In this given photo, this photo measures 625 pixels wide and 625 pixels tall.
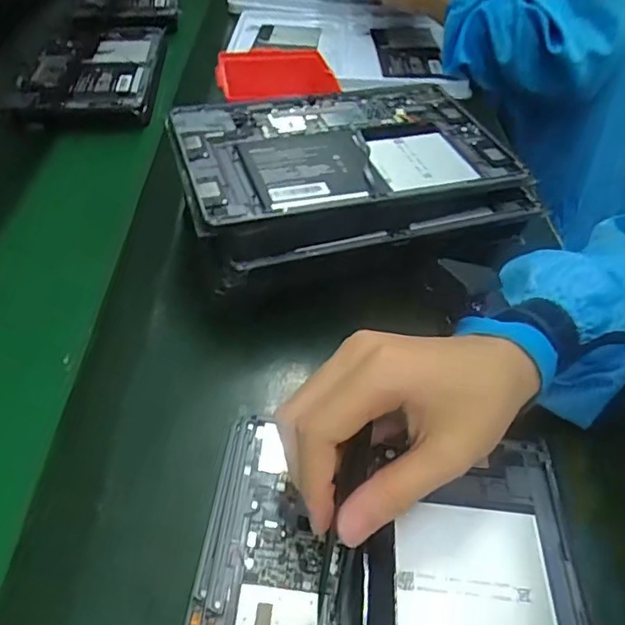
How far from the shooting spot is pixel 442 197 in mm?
414

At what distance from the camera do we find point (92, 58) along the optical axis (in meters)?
0.754

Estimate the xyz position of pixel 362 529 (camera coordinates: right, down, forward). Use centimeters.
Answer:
(2.1, 9.1, 22.6)

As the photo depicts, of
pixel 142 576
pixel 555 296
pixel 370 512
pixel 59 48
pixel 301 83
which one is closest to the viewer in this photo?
pixel 370 512

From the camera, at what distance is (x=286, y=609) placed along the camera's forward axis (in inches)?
9.24

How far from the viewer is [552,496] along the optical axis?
11.20 inches

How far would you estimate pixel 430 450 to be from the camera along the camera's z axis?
0.778 ft

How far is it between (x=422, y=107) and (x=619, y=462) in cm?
34.2

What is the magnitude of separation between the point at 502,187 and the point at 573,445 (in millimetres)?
203

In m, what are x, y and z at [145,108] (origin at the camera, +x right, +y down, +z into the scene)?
(-0.202, -0.246, 0.660)

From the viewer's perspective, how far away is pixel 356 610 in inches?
9.39

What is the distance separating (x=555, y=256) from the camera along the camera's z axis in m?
0.365

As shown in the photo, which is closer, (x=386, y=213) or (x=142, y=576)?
(x=142, y=576)

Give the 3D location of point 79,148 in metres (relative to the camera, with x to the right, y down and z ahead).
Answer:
(-0.275, -0.193, 0.641)

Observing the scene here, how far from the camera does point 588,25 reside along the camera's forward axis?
62.4 centimetres

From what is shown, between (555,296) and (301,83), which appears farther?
(301,83)

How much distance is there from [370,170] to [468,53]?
386mm

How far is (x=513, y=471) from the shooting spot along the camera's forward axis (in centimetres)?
29.2

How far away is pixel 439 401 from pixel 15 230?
0.543 meters

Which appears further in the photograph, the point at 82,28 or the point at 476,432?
the point at 82,28

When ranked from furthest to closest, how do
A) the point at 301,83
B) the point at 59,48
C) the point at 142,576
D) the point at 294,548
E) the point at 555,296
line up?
1. the point at 59,48
2. the point at 301,83
3. the point at 555,296
4. the point at 142,576
5. the point at 294,548

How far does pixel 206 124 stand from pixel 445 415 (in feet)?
1.092

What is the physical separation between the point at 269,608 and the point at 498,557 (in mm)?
110
